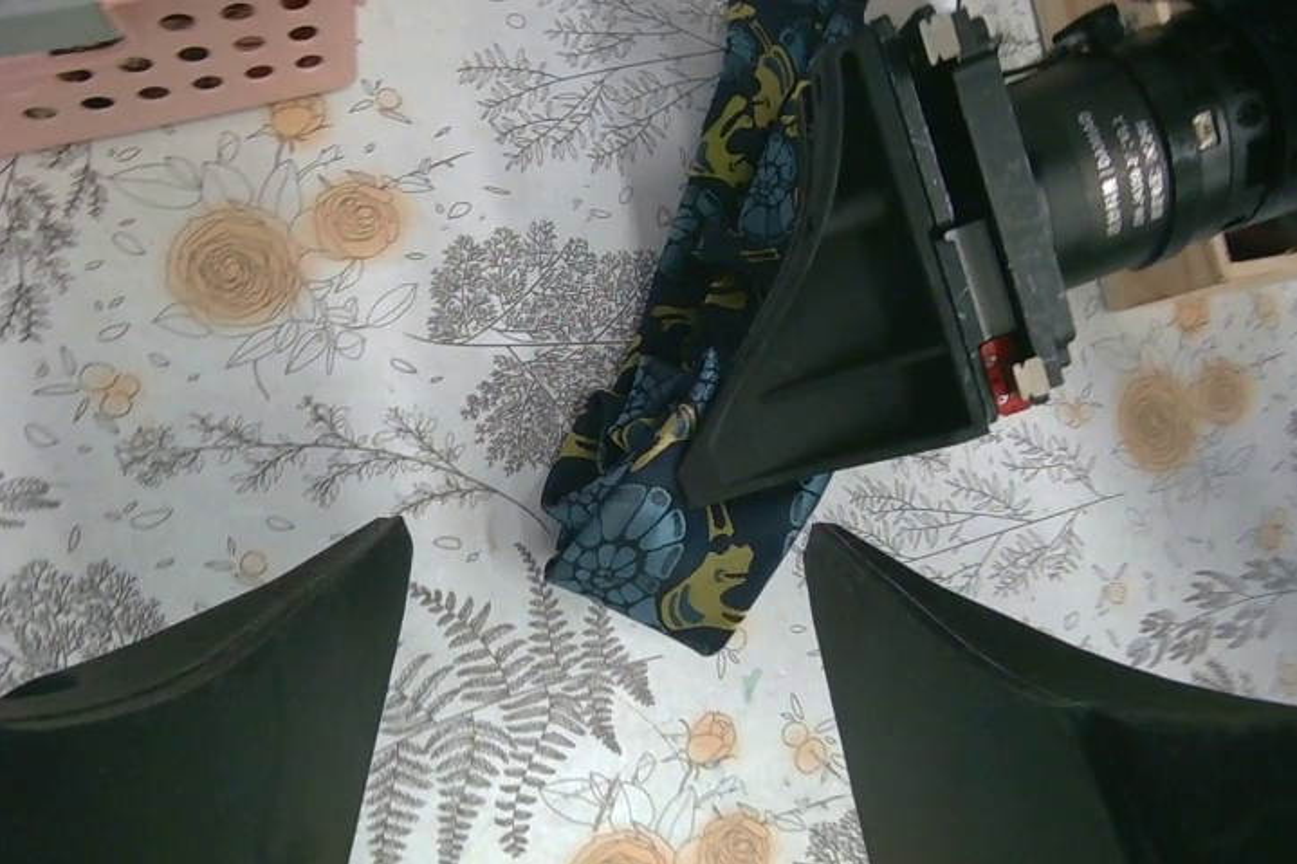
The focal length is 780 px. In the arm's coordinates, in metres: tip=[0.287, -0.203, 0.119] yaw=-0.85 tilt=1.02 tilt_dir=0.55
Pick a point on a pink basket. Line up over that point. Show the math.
Pink basket: pixel (206, 58)
Going straight down, the gripper lands at: (524, 537)
Gap right in the image ≈ -0.096 m
Gap up in the image ≈ 0.131 m
Image right, in the arm's axes = (cos(yaw), sin(yaw)) = (cos(-0.85), sin(-0.85)) = (0.660, -0.751)
Image up, in the arm's axes = (-sin(yaw), cos(yaw)) = (0.751, 0.660)
Move = gap right × image right + gap up × image up = -0.096 × (0.660, -0.751) + 0.131 × (0.751, 0.660) = (0.035, 0.159) m
New position = tip + move = (0.287, -0.203) + (0.035, 0.159) = (0.322, -0.044) m
Length of the move = √(0.035² + 0.159²) = 0.163 m
Lined up before the move (within 0.02 m)? 0.163 ≥ 0.02, so no
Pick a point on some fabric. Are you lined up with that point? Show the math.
Fabric: pixel (673, 563)
Going straight down, the gripper lands at: (524, 537)
Gap right in the image ≈ 0.039 m
Gap up in the image ≈ -0.007 m
Image right, in the arm's axes = (cos(yaw), sin(yaw)) = (cos(-0.85), sin(-0.85)) = (0.660, -0.751)
Image up, in the arm's axes = (-sin(yaw), cos(yaw)) = (0.751, 0.660)
Move = gap right × image right + gap up × image up = 0.039 × (0.660, -0.751) + (-0.007) × (0.751, 0.660) = (0.020, -0.034) m
New position = tip + move = (0.287, -0.203) + (0.020, -0.034) = (0.307, -0.237) m
Length of the move = √(0.020² + (-0.034)²) = 0.039 m
Lined up (within 0.02 m)? 0.039 ≥ 0.02, so no
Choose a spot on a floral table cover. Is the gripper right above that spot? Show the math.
Floral table cover: pixel (239, 332)
Going straight down, the gripper lands at: (524, 537)
Gap right in the image ≈ -0.091 m
Gap up in the image ≈ 0.064 m
Image right, in the arm's axes = (cos(yaw), sin(yaw)) = (cos(-0.85), sin(-0.85)) = (0.660, -0.751)
Image up, in the arm's axes = (-sin(yaw), cos(yaw)) = (0.751, 0.660)
Move = gap right × image right + gap up × image up = -0.091 × (0.660, -0.751) + 0.064 × (0.751, 0.660) = (-0.012, 0.111) m
New position = tip + move = (0.287, -0.203) + (-0.012, 0.111) = (0.275, -0.092) m
Length of the move = √((-0.012)² + 0.111²) = 0.112 m
Lined up (within 0.02 m)? 0.112 ≥ 0.02, so no
